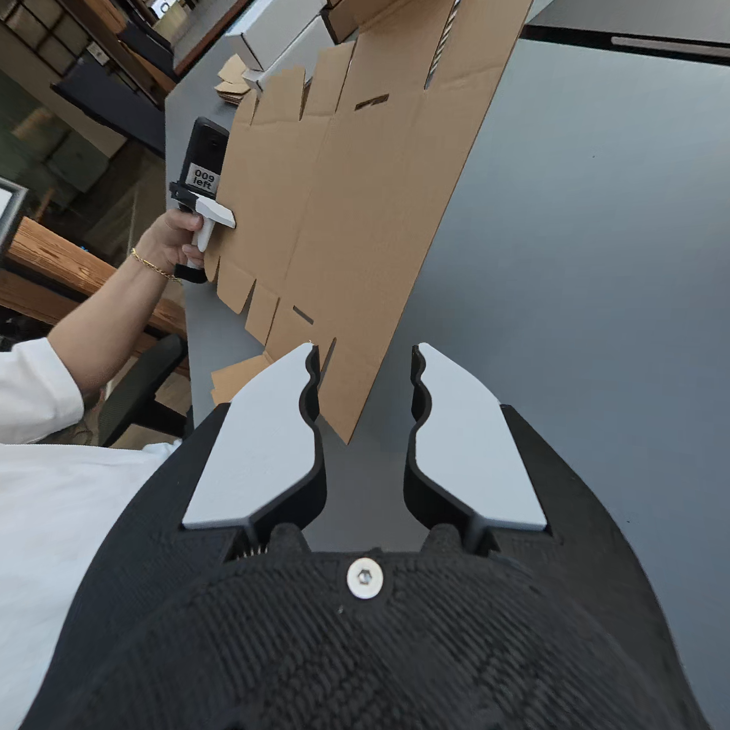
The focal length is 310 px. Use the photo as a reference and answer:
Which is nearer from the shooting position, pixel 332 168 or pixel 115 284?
pixel 332 168

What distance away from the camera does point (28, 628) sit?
0.789 ft

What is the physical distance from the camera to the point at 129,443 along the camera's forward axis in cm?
176.0

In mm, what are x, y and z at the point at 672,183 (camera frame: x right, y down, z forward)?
(219, -129, 218)

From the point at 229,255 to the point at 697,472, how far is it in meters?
0.420

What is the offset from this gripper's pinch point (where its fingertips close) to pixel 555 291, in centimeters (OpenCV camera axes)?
(14.0, -4.7, 8.1)

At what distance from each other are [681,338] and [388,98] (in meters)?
0.224

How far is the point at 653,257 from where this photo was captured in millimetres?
204

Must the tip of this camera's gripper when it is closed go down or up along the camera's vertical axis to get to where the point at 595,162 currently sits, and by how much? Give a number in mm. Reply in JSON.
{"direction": "up", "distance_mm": 160}

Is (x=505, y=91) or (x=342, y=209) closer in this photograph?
(x=342, y=209)

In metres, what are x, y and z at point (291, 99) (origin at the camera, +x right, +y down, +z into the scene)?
(-0.065, -0.232, 0.268)

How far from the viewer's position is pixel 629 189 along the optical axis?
9.08 inches

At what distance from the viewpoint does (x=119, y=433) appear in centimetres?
53.5

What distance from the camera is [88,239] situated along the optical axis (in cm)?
401.8

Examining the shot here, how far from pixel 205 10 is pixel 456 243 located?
12.719 feet

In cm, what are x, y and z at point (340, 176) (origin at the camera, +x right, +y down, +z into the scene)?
(-1.7, -13.2, 21.3)

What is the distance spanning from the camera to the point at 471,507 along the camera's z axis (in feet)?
0.211

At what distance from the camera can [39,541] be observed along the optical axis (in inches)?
10.96

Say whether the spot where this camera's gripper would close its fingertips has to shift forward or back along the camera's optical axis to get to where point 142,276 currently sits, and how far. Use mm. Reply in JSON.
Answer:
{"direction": "forward", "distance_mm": 295}

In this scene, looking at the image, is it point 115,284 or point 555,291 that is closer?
point 555,291

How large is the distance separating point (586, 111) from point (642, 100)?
0.039m

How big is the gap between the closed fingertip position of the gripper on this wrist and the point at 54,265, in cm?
105.5

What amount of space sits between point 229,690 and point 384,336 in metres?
0.145

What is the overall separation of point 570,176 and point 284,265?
255 millimetres

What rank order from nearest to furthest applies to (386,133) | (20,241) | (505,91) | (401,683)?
(401,683) → (386,133) → (505,91) → (20,241)

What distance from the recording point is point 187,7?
16.022 ft

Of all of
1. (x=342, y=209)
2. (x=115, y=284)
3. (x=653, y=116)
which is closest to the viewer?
(x=342, y=209)
